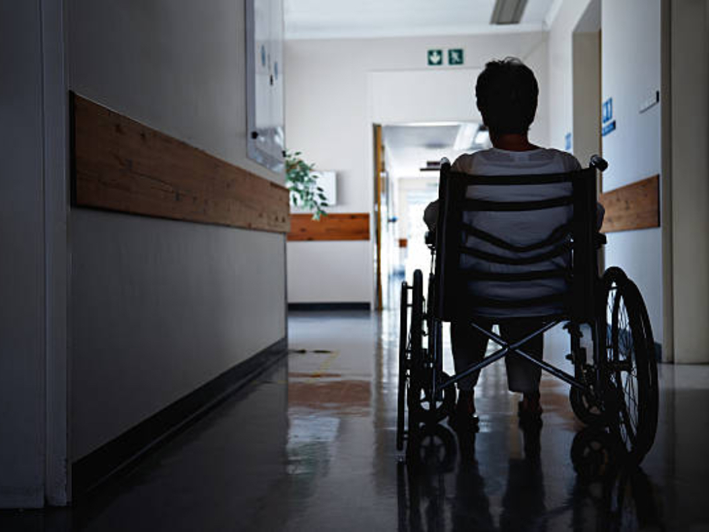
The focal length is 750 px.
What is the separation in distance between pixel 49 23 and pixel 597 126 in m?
5.51

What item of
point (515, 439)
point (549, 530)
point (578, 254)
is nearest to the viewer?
point (549, 530)

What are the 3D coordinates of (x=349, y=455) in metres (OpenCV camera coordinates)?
(-0.01, 0.57, 2.26)

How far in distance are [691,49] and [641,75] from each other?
1.36 ft

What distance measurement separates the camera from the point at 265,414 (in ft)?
9.38

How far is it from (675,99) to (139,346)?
3.12m

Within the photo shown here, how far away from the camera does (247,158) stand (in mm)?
3781

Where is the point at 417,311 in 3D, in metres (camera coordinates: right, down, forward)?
(0.18, 0.13, 2.16)

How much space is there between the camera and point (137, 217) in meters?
2.32

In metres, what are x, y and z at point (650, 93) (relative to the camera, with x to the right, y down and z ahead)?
(1.67, -0.97, 4.21)

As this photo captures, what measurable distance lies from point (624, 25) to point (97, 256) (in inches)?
154

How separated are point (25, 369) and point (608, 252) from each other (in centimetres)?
432

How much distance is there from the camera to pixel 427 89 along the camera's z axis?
25.7 ft

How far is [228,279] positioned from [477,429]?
140 centimetres

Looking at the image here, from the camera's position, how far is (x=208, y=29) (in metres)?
3.13

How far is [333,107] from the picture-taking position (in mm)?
7953

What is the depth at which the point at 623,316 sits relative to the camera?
2336 mm

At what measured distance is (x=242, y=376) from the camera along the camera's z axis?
3.58 m

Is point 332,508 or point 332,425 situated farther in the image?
point 332,425

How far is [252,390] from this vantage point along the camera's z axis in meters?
3.36

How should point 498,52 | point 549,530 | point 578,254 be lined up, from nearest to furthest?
point 549,530
point 578,254
point 498,52

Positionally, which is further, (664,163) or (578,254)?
(664,163)

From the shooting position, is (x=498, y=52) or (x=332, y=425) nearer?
(x=332, y=425)
